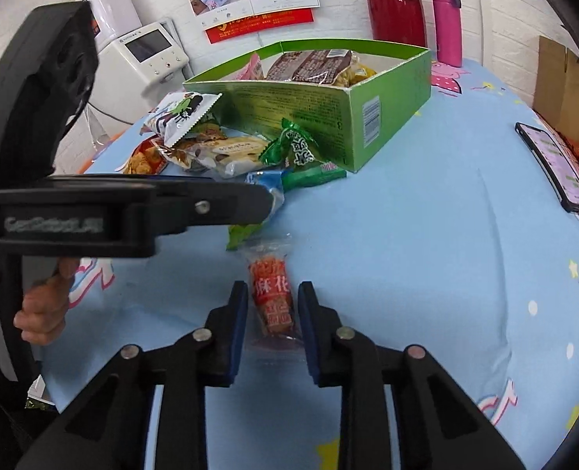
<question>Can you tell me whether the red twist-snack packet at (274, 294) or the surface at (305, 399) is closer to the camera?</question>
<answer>surface at (305, 399)</answer>
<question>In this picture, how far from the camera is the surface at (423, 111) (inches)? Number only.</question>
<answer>8.7</answer>
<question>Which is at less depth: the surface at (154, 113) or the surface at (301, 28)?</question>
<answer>surface at (154, 113)</answer>
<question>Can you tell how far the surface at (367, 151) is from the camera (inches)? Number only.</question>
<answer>7.0</answer>
